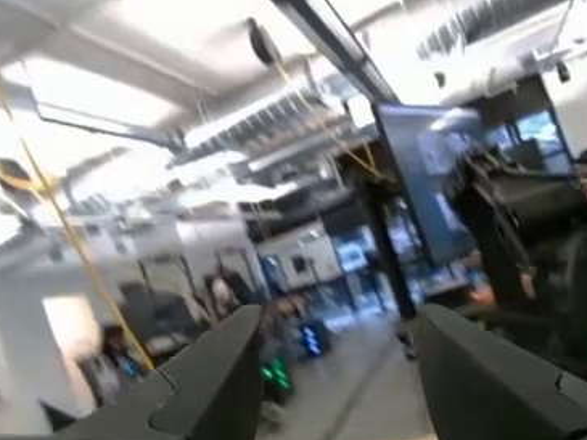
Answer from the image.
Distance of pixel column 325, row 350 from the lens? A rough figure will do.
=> 232 in.
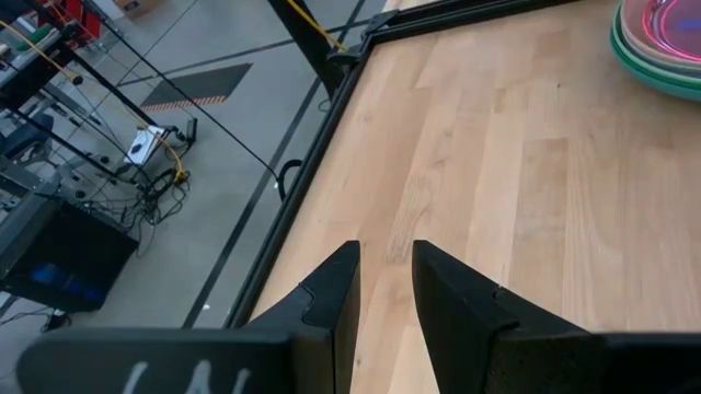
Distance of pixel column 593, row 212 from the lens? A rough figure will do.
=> 14 in.
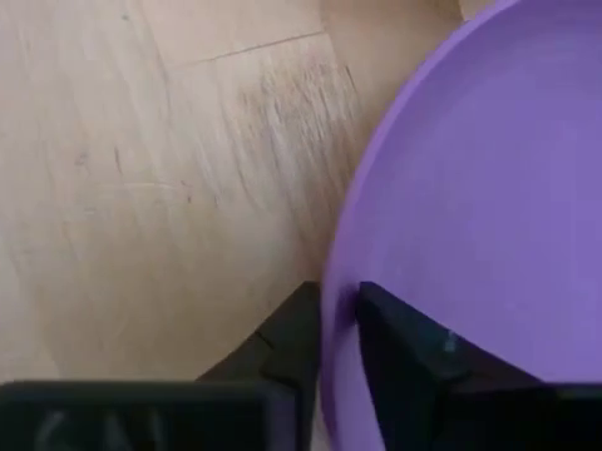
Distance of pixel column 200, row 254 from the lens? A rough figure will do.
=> 4 in.
